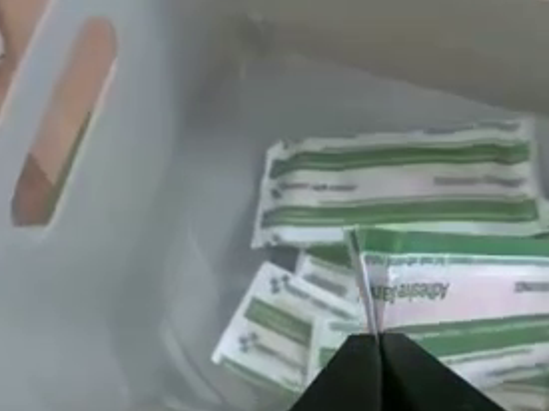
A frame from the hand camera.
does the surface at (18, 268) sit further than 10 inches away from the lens no
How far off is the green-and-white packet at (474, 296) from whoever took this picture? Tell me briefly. Looking through the camera, the green-and-white packet at (474, 296) is about 7.0 inches away.
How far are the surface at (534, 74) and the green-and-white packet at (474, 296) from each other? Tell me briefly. The straight-line distance between the surface at (534, 74) and the green-and-white packet at (474, 296) is 2.7 inches.
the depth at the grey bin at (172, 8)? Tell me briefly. The distance from the camera to the grey bin at (172, 8) is 7.5 inches.
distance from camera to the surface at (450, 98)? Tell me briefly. The z-distance from the camera to the surface at (450, 98) is 8.4 inches.
